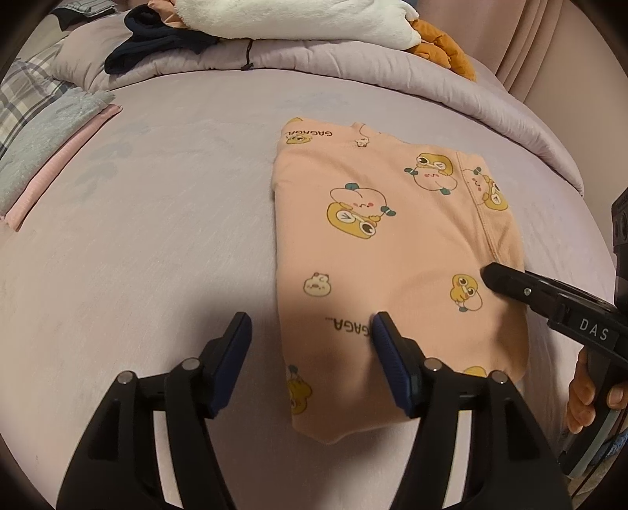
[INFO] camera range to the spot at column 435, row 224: 15.6 cm
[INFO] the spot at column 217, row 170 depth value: 18.6 cm
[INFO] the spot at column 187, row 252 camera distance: 14.4 cm
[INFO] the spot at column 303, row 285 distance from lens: 12.3 cm
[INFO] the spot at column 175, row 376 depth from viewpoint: 6.4 cm
